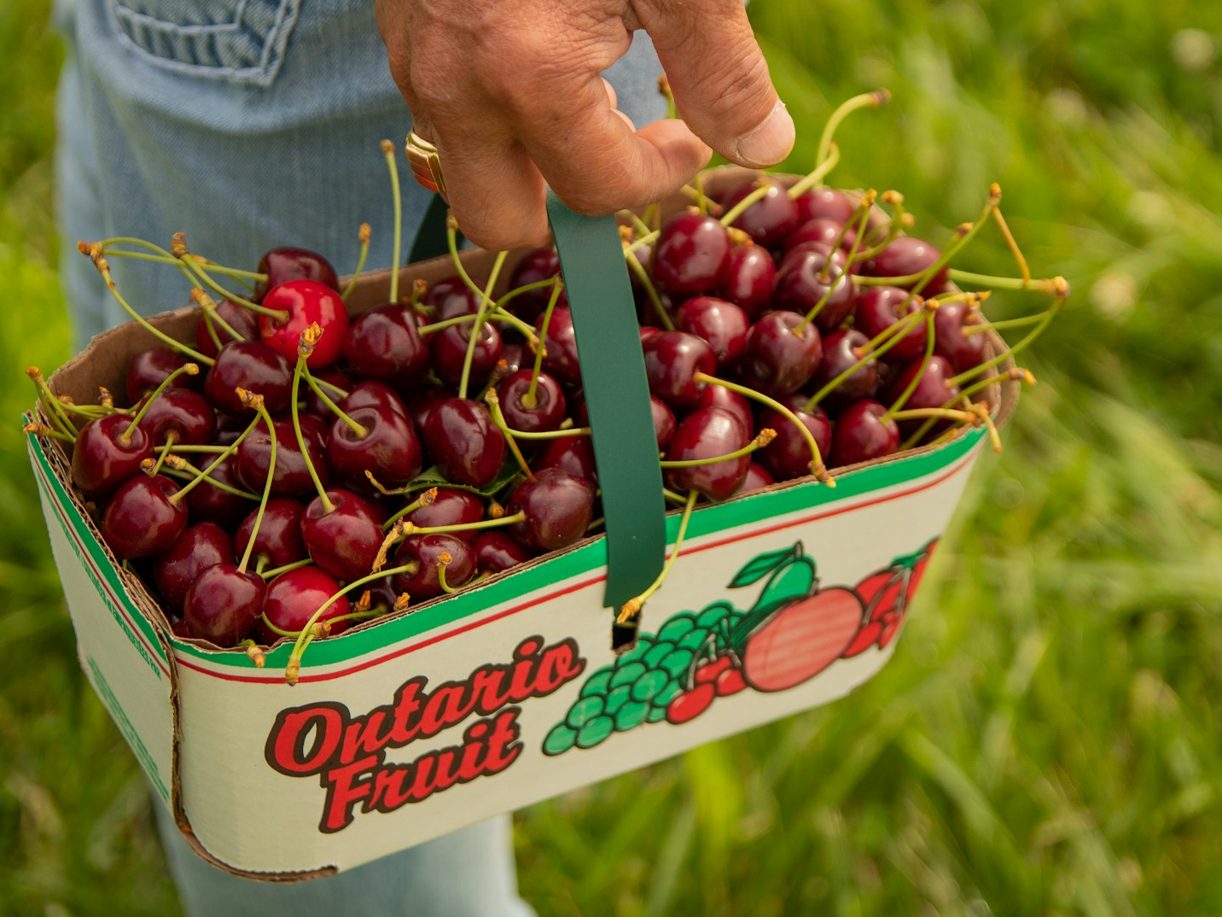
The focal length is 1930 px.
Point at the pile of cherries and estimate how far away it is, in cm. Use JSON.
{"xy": [492, 408], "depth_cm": 51.0}
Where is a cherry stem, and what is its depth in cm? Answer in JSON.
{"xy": [395, 217], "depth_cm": 55.9}
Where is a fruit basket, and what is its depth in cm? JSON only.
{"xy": [511, 628], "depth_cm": 50.5}
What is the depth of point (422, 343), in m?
0.538
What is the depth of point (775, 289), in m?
0.573
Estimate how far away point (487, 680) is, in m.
0.513
